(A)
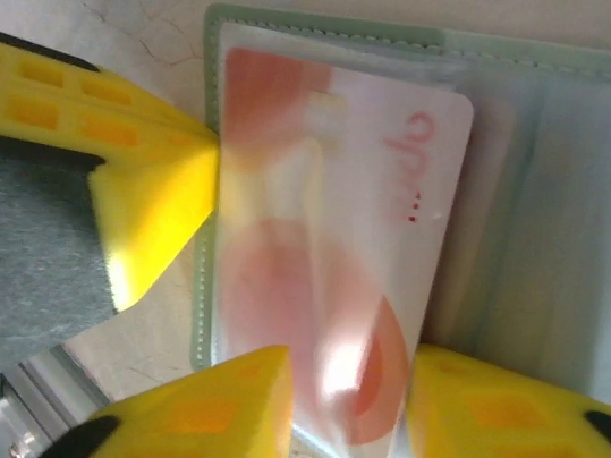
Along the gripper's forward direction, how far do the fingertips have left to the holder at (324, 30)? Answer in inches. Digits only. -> 1.1
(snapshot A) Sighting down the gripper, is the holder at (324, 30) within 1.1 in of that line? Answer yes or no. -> no
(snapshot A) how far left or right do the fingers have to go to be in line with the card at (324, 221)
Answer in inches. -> left: 0.2
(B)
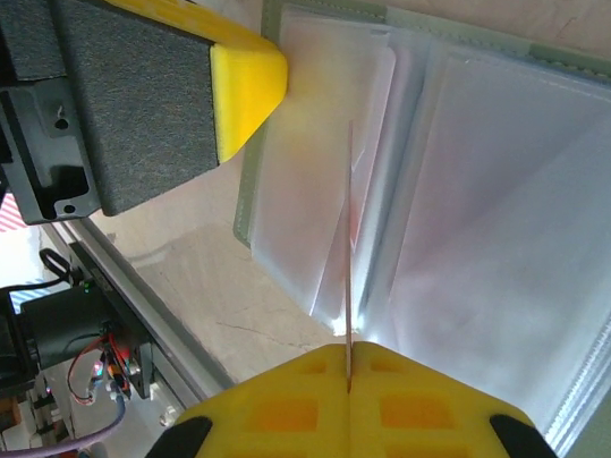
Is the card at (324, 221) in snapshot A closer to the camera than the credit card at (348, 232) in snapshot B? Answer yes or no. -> yes
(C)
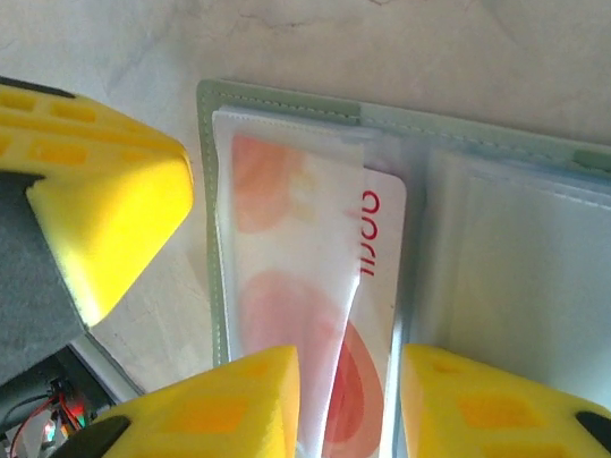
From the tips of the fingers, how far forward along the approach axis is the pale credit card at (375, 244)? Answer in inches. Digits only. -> 0.6
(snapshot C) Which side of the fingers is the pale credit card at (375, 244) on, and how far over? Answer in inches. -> right: 0.2
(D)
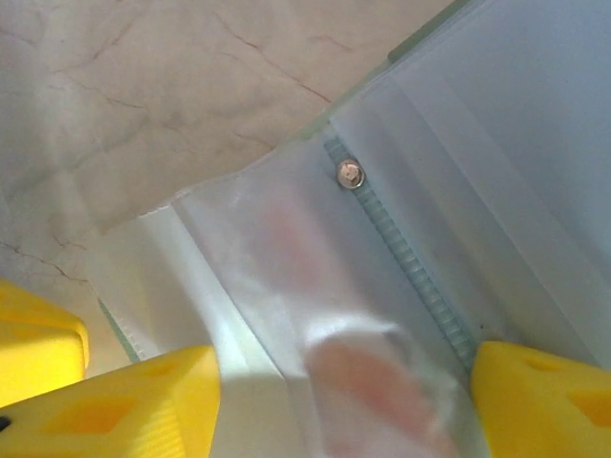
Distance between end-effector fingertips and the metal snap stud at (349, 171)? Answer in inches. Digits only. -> 1.7
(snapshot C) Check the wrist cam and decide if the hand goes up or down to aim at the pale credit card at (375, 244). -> up
